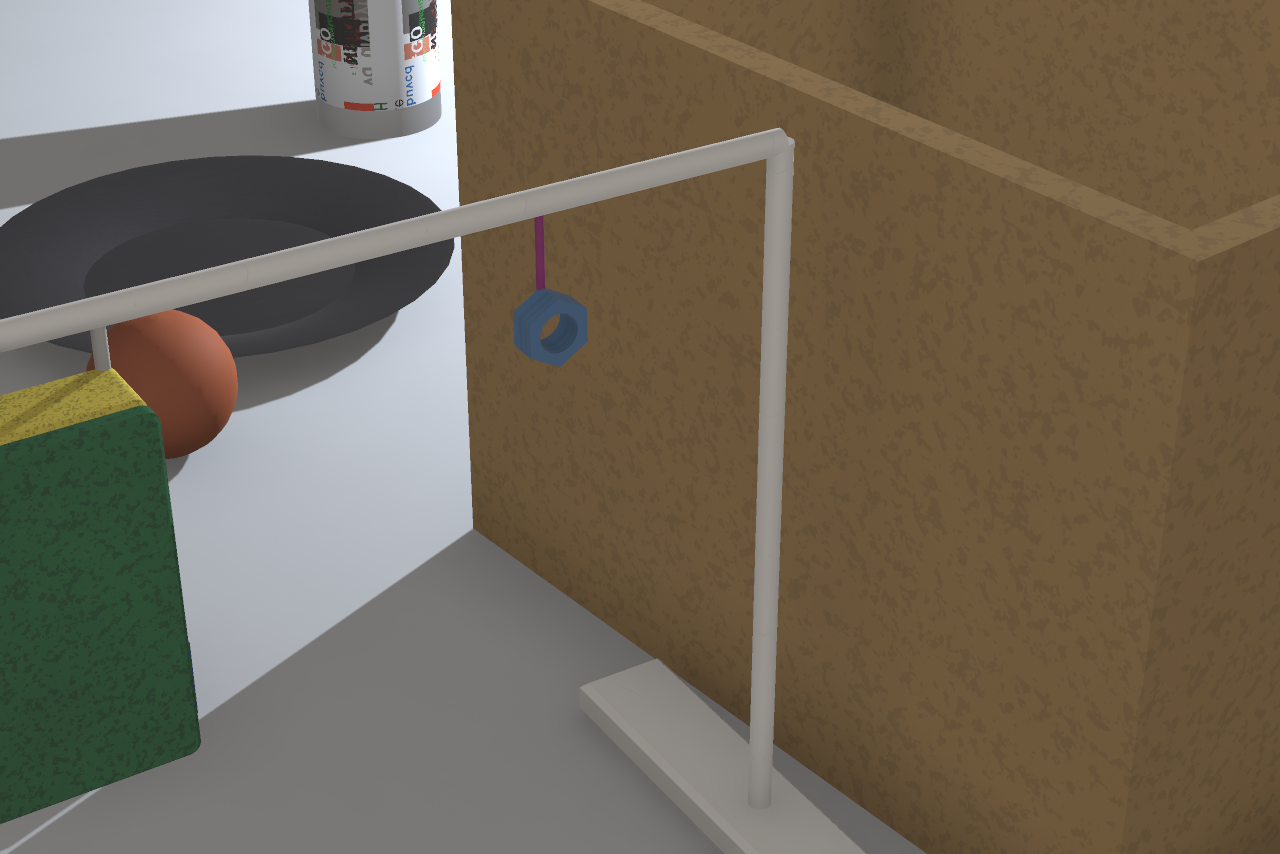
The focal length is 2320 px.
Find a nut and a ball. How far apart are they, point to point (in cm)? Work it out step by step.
Nut: at (561, 337), depth: about 56.9 cm
Ball: at (176, 375), depth: about 85.3 cm
Offset across the image: about 15.1 cm
Depth offset = 85.3 - 56.9 = 28.4 cm
Straight-line distance = sqrt(offset across the image^2 + depth offset^2) = sqrt(15.1^2 + 28.4^2) = 32.2 cm
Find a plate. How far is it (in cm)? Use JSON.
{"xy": [218, 229], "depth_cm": 105.6}
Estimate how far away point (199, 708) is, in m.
0.749
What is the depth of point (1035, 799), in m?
0.639
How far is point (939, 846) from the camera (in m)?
0.681
